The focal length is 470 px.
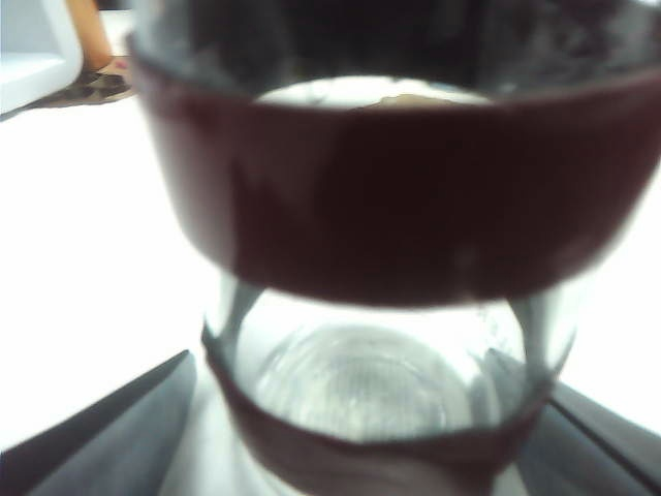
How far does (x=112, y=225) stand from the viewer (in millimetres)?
175

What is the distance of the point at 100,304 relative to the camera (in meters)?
0.150

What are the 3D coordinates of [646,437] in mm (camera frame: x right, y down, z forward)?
(44, 27, 67)

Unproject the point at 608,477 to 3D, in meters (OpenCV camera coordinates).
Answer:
(0.038, 0.032, 0.065)

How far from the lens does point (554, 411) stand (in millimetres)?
77

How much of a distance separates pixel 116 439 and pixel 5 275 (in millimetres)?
121

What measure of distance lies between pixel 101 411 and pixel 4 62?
0.817ft

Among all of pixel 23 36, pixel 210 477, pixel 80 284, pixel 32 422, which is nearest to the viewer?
pixel 210 477

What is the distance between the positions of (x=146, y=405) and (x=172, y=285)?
8.1 cm

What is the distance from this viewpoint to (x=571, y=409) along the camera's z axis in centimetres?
7.5

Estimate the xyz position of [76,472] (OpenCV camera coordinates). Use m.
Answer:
(-0.035, 0.030, 0.063)

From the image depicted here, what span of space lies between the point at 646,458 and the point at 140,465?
0.254 ft

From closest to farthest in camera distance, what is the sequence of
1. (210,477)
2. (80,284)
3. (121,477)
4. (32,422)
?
(121,477) → (210,477) → (32,422) → (80,284)

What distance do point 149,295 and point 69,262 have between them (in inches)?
1.38

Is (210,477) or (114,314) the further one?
(114,314)

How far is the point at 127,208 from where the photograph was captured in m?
0.181

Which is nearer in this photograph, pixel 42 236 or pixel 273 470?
pixel 273 470

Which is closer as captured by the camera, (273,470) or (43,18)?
(273,470)

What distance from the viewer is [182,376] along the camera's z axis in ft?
0.294

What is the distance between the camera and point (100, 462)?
68 mm

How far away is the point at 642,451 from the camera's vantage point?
0.212ft

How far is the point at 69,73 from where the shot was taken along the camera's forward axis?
25.6 cm

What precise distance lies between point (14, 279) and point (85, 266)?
0.074 feet
